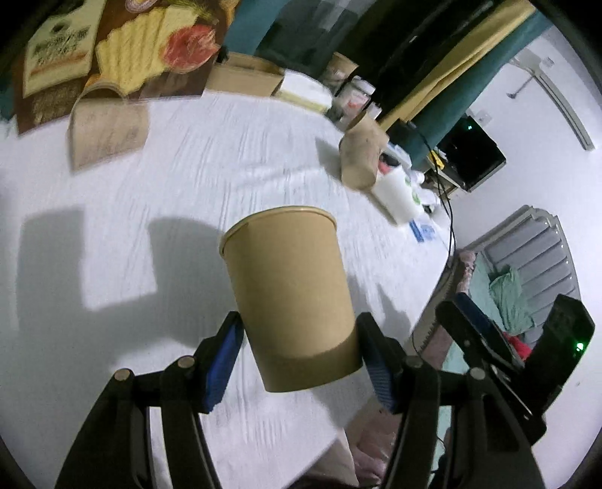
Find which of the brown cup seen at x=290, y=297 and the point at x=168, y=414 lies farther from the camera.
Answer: brown cup seen at x=290, y=297
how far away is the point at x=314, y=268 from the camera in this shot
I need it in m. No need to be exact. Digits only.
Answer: 0.10
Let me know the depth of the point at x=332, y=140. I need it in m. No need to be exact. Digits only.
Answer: 0.42
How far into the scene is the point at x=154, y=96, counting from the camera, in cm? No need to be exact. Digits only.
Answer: 24
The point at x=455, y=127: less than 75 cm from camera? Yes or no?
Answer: No.
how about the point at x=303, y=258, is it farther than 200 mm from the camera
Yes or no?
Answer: No.
